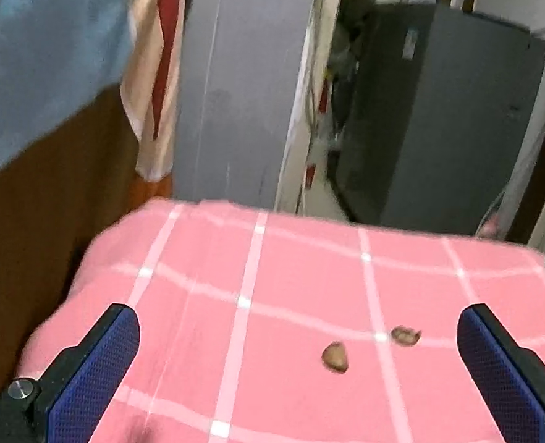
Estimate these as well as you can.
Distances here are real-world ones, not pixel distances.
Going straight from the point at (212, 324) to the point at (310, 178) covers 146.0 centimetres.
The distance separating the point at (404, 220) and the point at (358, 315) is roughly 99.8 centimetres.
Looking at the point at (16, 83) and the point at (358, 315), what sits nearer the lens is the point at (16, 83).
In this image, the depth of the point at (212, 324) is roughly 24.3 centimetres.
